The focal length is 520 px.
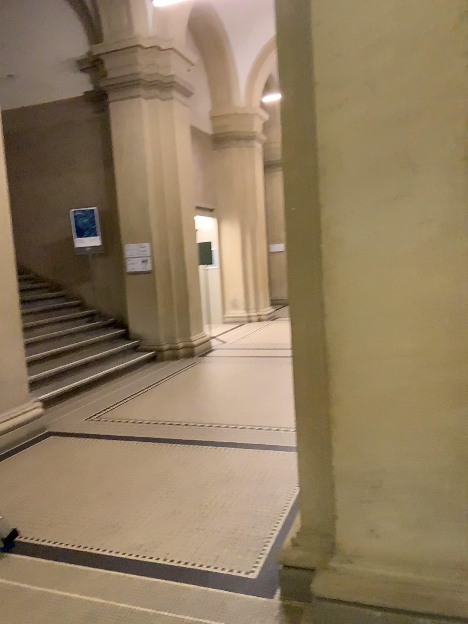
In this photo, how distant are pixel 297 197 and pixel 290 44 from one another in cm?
61

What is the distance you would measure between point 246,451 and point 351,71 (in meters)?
2.94

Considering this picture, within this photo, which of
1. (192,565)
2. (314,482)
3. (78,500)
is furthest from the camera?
(78,500)

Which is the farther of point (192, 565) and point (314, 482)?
point (192, 565)

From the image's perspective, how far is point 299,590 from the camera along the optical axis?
89.3 inches

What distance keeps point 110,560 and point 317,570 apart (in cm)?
107

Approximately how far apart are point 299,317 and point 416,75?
1.00 meters

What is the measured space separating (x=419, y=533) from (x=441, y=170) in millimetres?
1351

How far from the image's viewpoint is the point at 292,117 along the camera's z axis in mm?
2180

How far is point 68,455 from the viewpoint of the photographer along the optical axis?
414 centimetres

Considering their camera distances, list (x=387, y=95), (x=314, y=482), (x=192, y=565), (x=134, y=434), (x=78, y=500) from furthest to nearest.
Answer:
(x=134, y=434)
(x=78, y=500)
(x=192, y=565)
(x=314, y=482)
(x=387, y=95)

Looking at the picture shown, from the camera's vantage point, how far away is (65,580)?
2510mm

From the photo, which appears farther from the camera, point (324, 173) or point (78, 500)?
point (78, 500)

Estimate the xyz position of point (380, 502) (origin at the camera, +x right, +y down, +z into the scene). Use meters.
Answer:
(0.57, 0.75, 2.02)

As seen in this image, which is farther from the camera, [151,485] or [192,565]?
[151,485]

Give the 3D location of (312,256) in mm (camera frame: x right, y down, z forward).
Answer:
(321, -226, 2162)

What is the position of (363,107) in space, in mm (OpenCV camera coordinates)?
(461, -730, 1865)

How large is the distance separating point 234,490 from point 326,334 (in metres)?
1.73

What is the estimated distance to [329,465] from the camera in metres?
2.25

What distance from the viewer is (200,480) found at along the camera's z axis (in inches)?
140

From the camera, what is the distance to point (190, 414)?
4.95 metres

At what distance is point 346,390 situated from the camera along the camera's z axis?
200cm

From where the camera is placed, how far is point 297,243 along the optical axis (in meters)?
2.20
